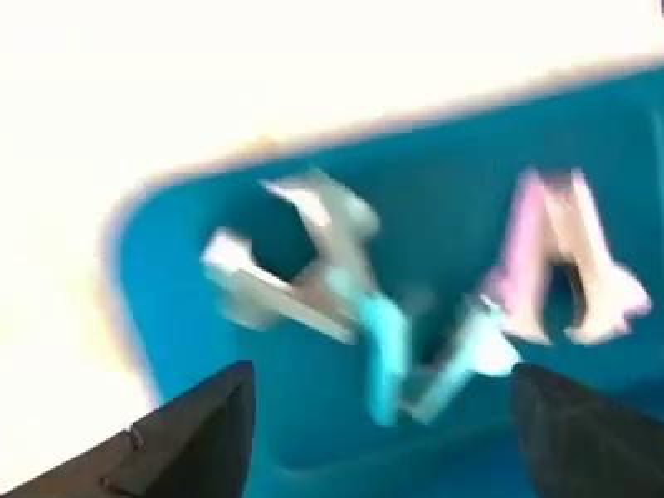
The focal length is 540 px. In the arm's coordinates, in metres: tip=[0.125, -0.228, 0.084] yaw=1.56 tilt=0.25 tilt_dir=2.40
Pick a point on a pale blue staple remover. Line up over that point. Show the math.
Pale blue staple remover: pixel (380, 339)
Where the gripper would land: (332, 327)
Error right in the picture ≈ 0.012 m
Error up in the picture ≈ -0.001 m
Picture right, in the arm's axes = (cos(yaw), sin(yaw)) = (cos(1.56), sin(1.56)) = (0.011, 1.000)
Picture up, in the arm's axes = (-sin(yaw), cos(yaw)) = (-1.000, 0.011)
Move = error right × picture right + error up × picture up = 0.012 × (0.011, 1.000) + (-0.001) × (-1.000, 0.011) = (0.001, 0.012) m
Goal = tip + move = (0.125, -0.228) + (0.001, 0.012) = (0.126, -0.216) m
Length of the move = √(0.001² + 0.012²) = 0.012 m
Lined up before the move (within 0.02 m)? 0.012 < 0.02, so yes
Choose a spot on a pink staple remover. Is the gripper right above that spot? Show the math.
Pink staple remover: pixel (556, 264)
Where the gripper would land: (332, 327)
Error right in the picture ≈ 0.079 m
Error up in the picture ≈ 0.020 m
Picture right, in the arm's axes = (cos(yaw), sin(yaw)) = (cos(1.56), sin(1.56)) = (0.011, 1.000)
Picture up, in the arm's axes = (-sin(yaw), cos(yaw)) = (-1.000, 0.011)
Move = error right × picture right + error up × picture up = 0.079 × (0.011, 1.000) + 0.020 × (-1.000, 0.011) = (-0.019, 0.079) m
Goal = tip + move = (0.125, -0.228) + (-0.019, 0.079) = (0.106, -0.149) m
Length of the move = √((-0.019)² + 0.079²) = 0.081 m
Lined up (within 0.02 m)? 0.081 ≥ 0.02, so no
